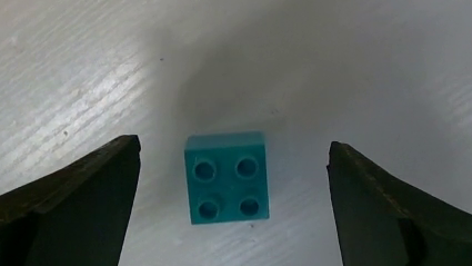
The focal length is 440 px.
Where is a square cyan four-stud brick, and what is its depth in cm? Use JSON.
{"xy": [226, 183], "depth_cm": 16.9}
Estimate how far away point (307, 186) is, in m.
0.192
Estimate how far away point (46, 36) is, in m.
0.175
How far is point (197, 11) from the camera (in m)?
0.176
